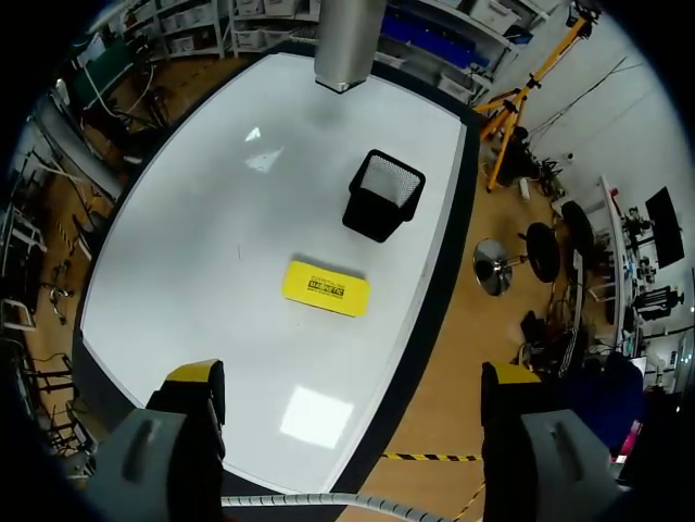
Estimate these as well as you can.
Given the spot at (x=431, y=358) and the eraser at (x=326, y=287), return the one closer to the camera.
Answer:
the eraser at (x=326, y=287)
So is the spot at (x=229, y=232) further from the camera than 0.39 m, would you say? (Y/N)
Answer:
N
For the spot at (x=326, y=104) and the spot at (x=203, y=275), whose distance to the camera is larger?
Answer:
the spot at (x=326, y=104)
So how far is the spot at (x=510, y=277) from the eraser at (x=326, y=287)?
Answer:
1.491 m
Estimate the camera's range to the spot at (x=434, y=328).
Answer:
0.332 m
